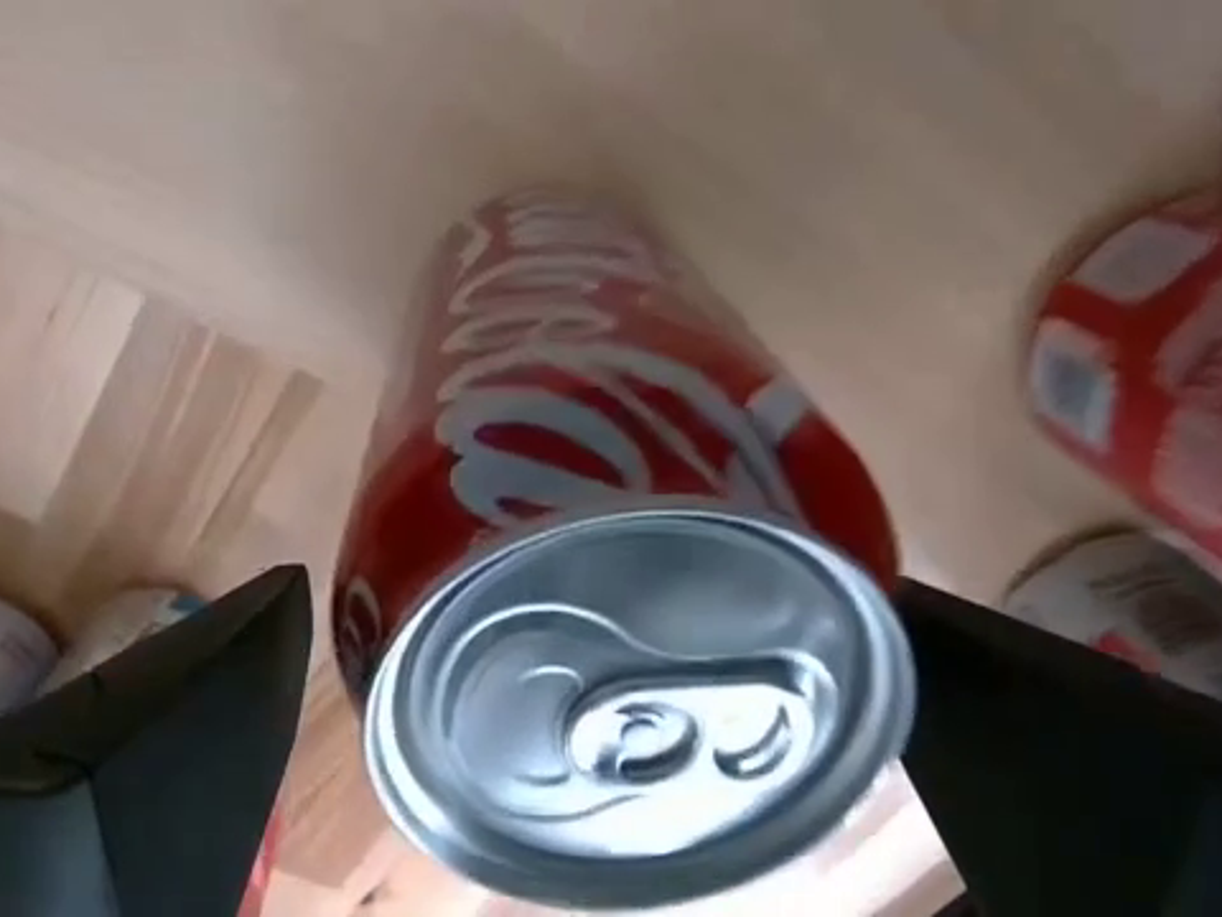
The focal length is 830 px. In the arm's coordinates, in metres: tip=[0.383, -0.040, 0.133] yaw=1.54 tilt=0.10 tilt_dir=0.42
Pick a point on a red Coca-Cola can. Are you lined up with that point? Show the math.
Red Coca-Cola can: at (625, 551)
Going straight down, the gripper lands at: (604, 599)
Error right in the image ≈ -0.002 m
Error up in the image ≈ 0.022 m
Image right, in the arm's axes = (cos(yaw), sin(yaw)) = (cos(1.54), sin(1.54)) = (0.031, 1.000)
Image up, in the arm's axes = (-sin(yaw), cos(yaw)) = (-1.000, 0.031)
Move = error right × image right + error up × image up = -0.002 × (0.031, 1.000) + 0.022 × (-1.000, 0.031) = (-0.022, -0.001) m
Goal = tip + move = (0.383, -0.040) + (-0.022, -0.001) = (0.361, -0.041) m
Distance to move = √((-0.022)² + (-0.001)²) = 0.022 m
Lined up (within 0.02 m)? 0.022 ≥ 0.02, so no
